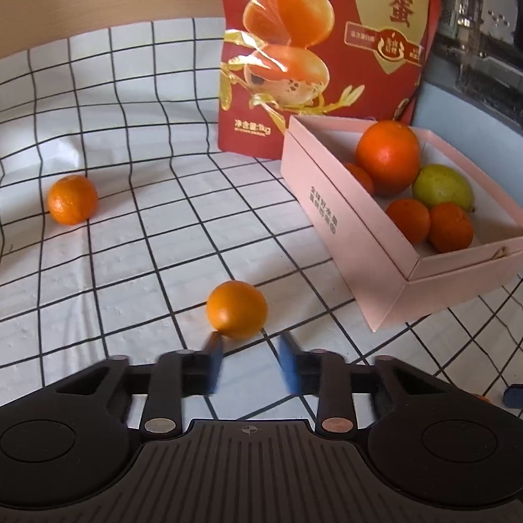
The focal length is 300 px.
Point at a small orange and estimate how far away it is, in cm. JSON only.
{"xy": [237, 309], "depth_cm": 15.8}
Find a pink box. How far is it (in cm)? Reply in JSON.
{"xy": [348, 208], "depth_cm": 19.1}
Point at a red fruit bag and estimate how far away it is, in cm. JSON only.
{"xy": [307, 59], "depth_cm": 24.0}
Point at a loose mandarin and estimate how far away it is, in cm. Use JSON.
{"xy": [71, 198], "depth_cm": 21.4}
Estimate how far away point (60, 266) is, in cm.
20.3
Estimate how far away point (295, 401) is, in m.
0.150
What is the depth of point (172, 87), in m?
0.299
